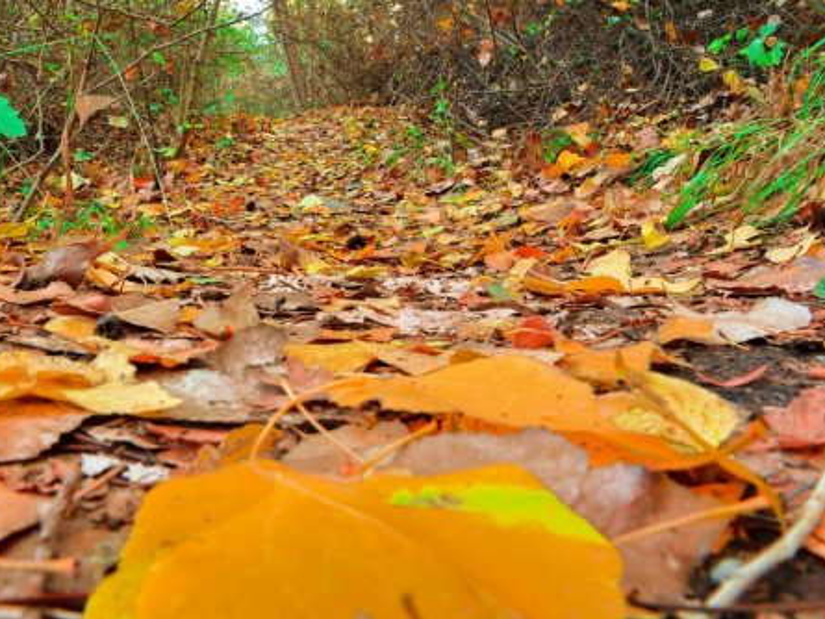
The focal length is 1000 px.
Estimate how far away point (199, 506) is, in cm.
16.0
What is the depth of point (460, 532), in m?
0.153
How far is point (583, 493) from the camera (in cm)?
17.6
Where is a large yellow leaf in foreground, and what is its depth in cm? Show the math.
Pixel: (484, 393)
Opposite edges: (329, 390), (594, 397)
Size in pixels = sqrt((594 - 329)**2 + (397 - 390)**2) = 265 px
Physical size ~ 5.6 cm
Distance from the camera = focal length * physical size / size in pixels = 1000 * 5.6 / 265 = 21.1 cm
